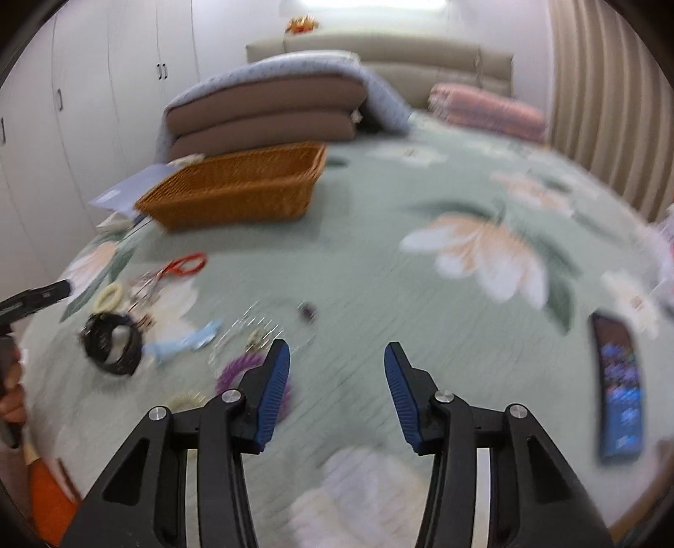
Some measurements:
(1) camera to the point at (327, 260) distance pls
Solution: 25.8 centimetres
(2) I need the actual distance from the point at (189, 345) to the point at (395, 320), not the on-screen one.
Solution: 17.3 centimetres
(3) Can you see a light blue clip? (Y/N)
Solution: Y
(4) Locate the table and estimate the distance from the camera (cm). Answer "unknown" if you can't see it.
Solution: unknown
